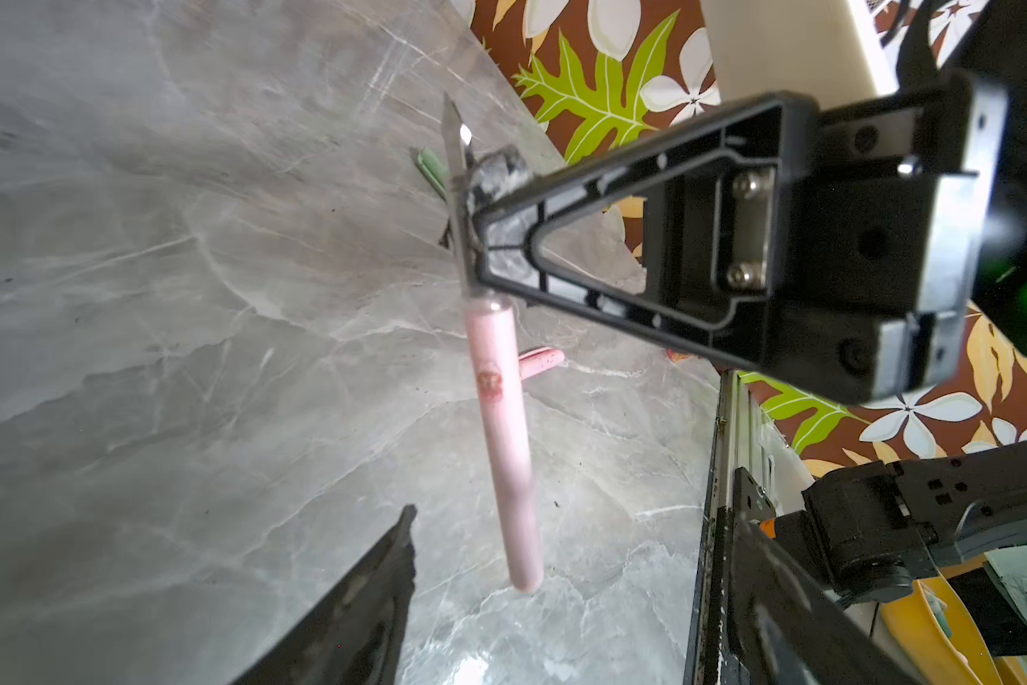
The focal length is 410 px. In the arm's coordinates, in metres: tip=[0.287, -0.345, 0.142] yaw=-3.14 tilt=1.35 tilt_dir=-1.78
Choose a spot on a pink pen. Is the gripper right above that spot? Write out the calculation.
Pink pen: at (488, 312)
Spot straight below the gripper: (346, 647)
Gap right in the image: about -0.040 m (measured parallel to the ground, though from here the point appears right of the landing spot)
Gap up in the image: about 0.035 m
Image right, in the arm's axes = (cos(yaw), sin(yaw)) = (cos(-3.14), sin(-3.14)) = (-1.000, -0.002)
Image up, in the arm's axes = (-sin(yaw), cos(yaw)) = (0.002, -1.000)
Move = gap right * image right + gap up * image up = -0.040 * (-1.000, -0.002) + 0.035 * (0.002, -1.000) = (0.040, -0.035) m
Target = tip + move = (0.287, -0.345) + (0.040, -0.035) = (0.327, -0.380) m
Length of the move = sqrt(0.040^2 + (-0.035)^2) = 0.053 m
Lined up (within 0.02 m)? 0.053 >= 0.02, so no
